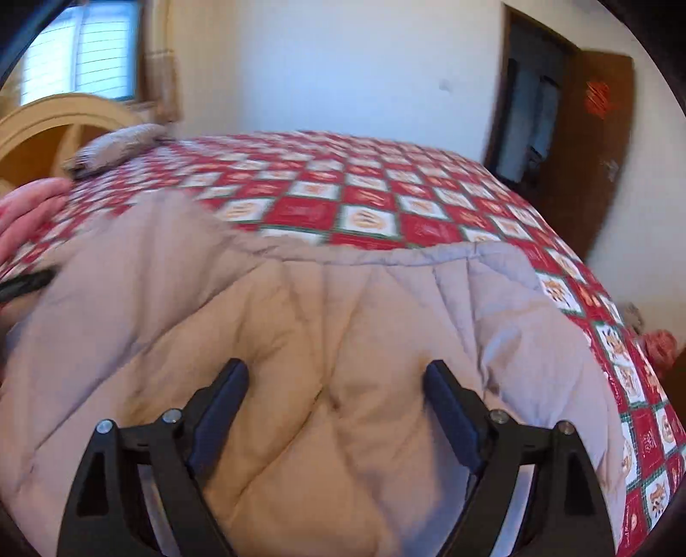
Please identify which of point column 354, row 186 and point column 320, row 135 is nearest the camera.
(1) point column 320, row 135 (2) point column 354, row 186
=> 2
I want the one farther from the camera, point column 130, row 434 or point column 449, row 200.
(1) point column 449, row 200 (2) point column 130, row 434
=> 1
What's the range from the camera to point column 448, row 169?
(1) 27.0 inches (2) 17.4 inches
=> 1
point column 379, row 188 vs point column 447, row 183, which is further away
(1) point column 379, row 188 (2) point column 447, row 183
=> 2
